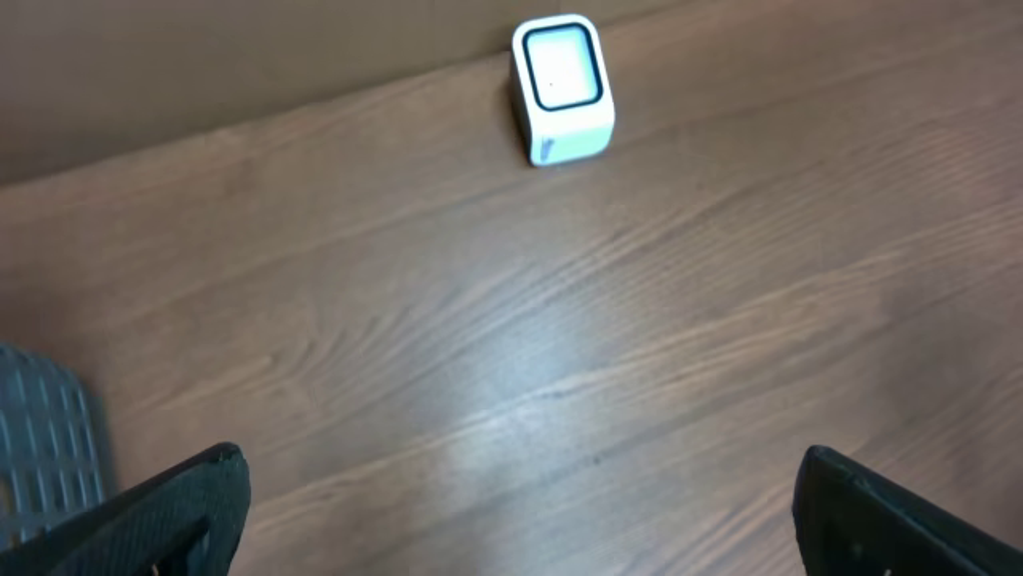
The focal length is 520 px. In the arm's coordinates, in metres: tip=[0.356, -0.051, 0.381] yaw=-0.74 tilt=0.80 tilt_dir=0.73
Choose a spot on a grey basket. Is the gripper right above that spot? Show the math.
Grey basket: pixel (55, 466)
Spot straight below the gripper: (468, 470)
Gap right in the picture ≈ -0.284 m
Gap up in the picture ≈ -0.001 m
Picture right, in the arm's axes = (cos(yaw), sin(yaw)) = (cos(-0.74), sin(-0.74)) = (0.738, -0.674)
Picture up, in the arm's axes = (-sin(yaw), cos(yaw)) = (0.674, 0.738)
Move = gap right · picture right + gap up · picture up = -0.284 · (0.738, -0.674) + (-0.001) · (0.674, 0.738) = (-0.210, 0.191) m
Goal = tip + move = (0.356, -0.051) + (-0.210, 0.191) = (0.146, 0.140) m
Distance to move = √((-0.210)² + 0.191²) = 0.284 m
Lined up (within 0.02 m)? 0.284 ≥ 0.02, so no
